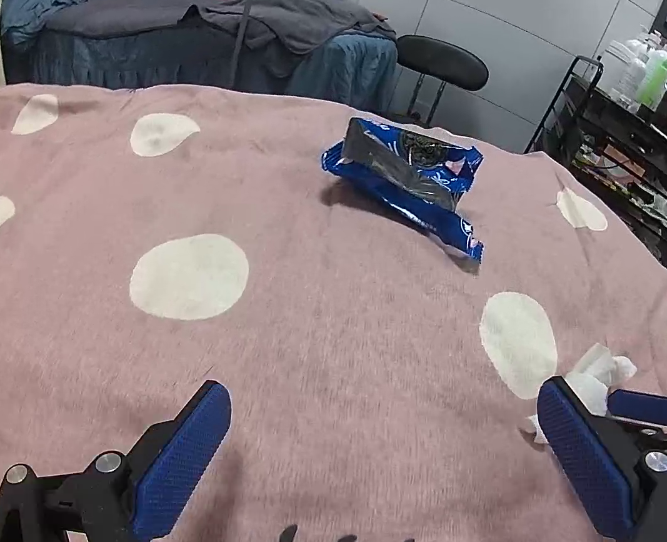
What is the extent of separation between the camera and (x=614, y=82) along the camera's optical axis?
2.271ft

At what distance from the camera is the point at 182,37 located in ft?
2.400

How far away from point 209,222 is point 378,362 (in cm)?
13.7

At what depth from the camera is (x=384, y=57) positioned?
3.173 feet

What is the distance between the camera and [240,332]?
178mm

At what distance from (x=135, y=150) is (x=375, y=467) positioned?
301mm

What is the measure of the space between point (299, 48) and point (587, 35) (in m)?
0.949

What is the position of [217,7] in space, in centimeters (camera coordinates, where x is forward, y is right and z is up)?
(71.7, -29.2, 60.8)

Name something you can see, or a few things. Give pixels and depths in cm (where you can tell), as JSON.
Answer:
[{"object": "draped bed", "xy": [209, 35], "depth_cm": 70.4}, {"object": "black wire rack", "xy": [645, 142]}, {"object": "black stool", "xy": [439, 65], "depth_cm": 106.9}, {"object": "tissue", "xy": [596, 379], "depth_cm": 18.4}]

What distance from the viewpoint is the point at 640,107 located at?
0.611 m

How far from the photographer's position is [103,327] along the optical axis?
16.7cm

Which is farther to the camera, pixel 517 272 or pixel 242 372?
pixel 517 272

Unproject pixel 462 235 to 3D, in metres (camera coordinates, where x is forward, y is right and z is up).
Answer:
(0.229, 0.080, 0.022)

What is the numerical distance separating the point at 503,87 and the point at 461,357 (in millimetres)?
1250

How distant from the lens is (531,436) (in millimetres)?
171

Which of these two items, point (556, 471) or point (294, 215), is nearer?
point (556, 471)

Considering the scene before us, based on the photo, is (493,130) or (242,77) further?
(493,130)

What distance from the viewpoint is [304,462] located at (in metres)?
0.134
